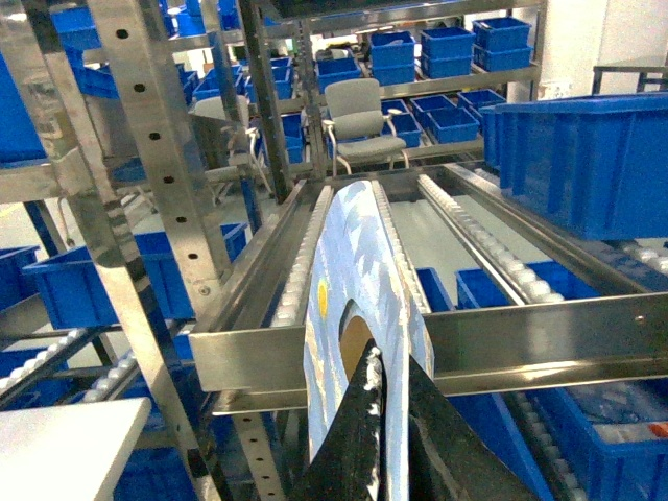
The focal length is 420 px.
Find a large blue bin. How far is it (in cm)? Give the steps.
Position in the image: (582, 161)
Edges: (581, 98), (589, 238)
Apparent size = √((589 - 581)² + (238 - 98)²) = 140 px
Physical size ≈ 18.2 cm
Distance from the camera = focal length × physical size / apparent size = 420 × 18.2 / 140 = 54.6 cm
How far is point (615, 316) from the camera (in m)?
0.414
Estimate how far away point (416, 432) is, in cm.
7.2
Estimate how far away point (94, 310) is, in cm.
107.0
